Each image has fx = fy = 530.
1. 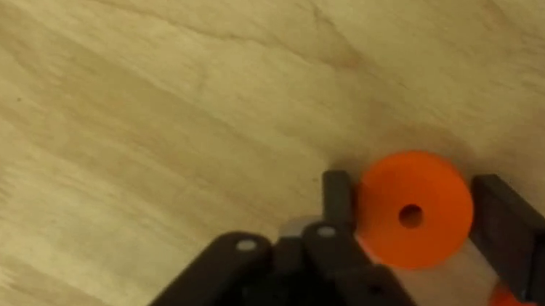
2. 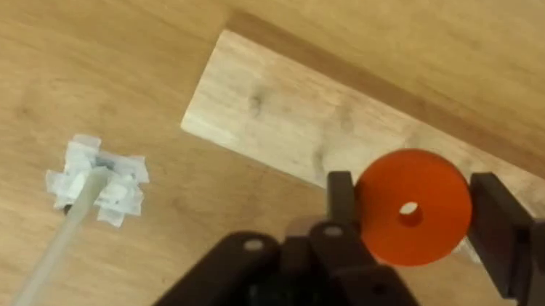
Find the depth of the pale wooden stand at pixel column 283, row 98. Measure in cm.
25.7

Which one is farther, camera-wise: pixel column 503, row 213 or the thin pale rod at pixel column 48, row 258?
thin pale rod at pixel column 48, row 258

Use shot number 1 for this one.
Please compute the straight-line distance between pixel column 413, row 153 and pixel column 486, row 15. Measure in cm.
4.5

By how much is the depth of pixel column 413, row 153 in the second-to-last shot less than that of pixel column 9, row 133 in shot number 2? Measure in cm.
11.5

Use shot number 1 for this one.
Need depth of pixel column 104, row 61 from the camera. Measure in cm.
16.6

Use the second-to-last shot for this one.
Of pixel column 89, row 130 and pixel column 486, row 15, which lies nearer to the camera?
pixel column 486, row 15

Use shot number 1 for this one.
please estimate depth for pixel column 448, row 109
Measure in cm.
15.7

